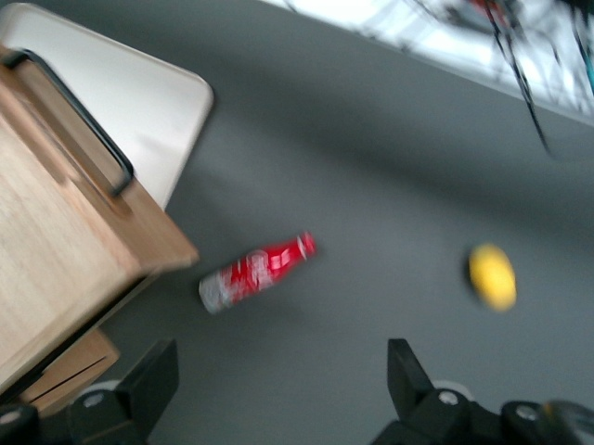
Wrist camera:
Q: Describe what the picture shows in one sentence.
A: A blurry view from above a grey surface shows a red and white bottle lying on its side, a yellow oval object to the right, a wooden item with a black handle and a white tray to the left, and black gripper parts along the bottom.
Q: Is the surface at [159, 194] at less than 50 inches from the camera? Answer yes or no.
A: yes
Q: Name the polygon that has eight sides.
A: An octagon
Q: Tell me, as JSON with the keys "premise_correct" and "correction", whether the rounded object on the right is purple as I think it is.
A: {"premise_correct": false, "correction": "The rounded object on the right is yellow, not purple."}
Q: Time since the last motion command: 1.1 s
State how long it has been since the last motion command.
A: 1.1 s
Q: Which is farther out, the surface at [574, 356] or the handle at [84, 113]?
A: the surface at [574, 356]
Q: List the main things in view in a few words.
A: Bottle, yellow oval object, wooden item with handle, white tray, gripper, cables
